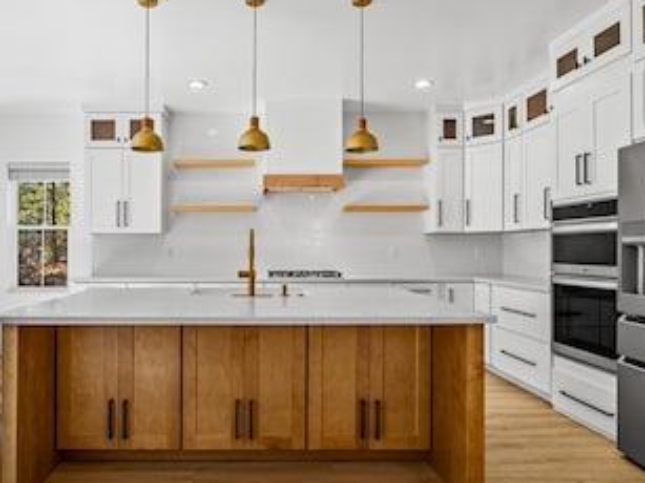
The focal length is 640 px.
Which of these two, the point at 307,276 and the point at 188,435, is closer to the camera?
the point at 188,435

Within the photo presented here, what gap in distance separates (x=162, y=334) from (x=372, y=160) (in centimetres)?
365

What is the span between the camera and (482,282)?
19.4 ft

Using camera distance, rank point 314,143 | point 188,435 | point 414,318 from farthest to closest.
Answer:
1. point 314,143
2. point 188,435
3. point 414,318

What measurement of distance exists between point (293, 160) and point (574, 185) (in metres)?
2.64

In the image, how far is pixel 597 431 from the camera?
3.97 metres

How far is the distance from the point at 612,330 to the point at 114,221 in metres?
4.30

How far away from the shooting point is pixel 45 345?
2.94 m

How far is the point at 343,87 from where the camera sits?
564 centimetres

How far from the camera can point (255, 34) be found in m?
4.24

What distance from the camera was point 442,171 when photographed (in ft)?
21.2

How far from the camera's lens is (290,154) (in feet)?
19.7

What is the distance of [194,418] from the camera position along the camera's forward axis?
3109 millimetres

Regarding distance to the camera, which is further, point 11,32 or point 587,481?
point 11,32

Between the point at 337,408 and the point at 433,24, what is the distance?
2492 millimetres

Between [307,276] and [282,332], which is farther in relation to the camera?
[307,276]

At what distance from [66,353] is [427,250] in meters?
4.37

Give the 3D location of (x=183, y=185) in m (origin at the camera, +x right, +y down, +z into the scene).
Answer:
(-1.42, -0.56, 6.41)

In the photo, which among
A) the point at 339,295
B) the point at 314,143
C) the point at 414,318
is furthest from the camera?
the point at 314,143

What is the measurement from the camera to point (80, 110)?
20.7 ft

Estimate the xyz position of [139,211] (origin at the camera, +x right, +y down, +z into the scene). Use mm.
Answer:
(-1757, -288, 6009)

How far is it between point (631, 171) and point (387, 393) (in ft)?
5.41

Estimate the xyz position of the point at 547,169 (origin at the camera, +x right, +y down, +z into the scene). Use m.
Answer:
(1.74, -0.56, 5.24)
